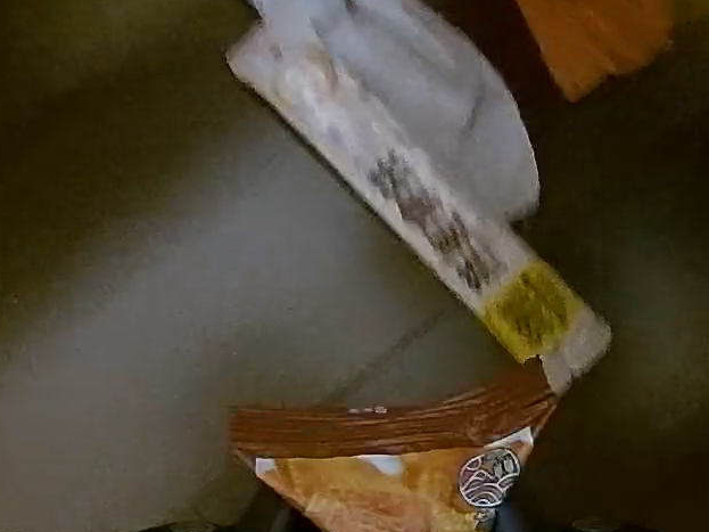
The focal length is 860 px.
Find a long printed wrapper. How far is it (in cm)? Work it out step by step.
Pixel: (480, 258)
Edges: (252, 28), (586, 368)
Size in the image = √((586 - 252)² + (368 - 28)²) = 477 px
Physical size ≈ 15.0 cm
Distance from the camera = focal length × physical size / size in the image = 860 × 15.0 / 477 = 27.0 cm
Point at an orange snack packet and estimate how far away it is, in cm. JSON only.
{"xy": [404, 489], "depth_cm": 12.1}
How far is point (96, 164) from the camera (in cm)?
26.0
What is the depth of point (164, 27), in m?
0.272
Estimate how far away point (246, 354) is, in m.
0.252
